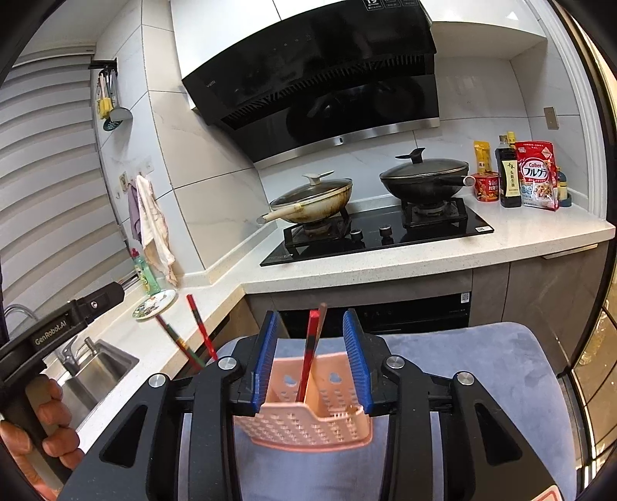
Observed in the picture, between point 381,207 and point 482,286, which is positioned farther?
point 381,207

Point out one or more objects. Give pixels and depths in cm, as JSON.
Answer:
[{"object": "pink perforated utensil holder", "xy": [309, 420], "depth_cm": 21.3}]

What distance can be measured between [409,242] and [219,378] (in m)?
0.642

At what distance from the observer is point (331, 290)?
0.648 m

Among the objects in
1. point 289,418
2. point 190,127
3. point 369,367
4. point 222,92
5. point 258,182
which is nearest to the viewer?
point 369,367

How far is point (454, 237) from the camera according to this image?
57.4 centimetres

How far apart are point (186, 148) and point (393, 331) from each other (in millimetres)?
930

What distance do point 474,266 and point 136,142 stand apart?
44.78 inches

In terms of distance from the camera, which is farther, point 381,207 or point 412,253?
point 381,207

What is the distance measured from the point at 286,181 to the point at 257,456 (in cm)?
112.5

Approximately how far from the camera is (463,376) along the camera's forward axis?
6.3cm

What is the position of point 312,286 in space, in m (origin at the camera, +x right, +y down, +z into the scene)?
(0.006, 0.074, 0.648)

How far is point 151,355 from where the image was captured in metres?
0.466

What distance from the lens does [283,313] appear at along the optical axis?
75.6 cm

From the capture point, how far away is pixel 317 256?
73.3 centimetres

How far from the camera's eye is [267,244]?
1.023 m

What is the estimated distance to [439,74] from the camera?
0.704 meters

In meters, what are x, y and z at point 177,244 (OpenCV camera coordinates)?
(-0.472, -0.051, 0.760)
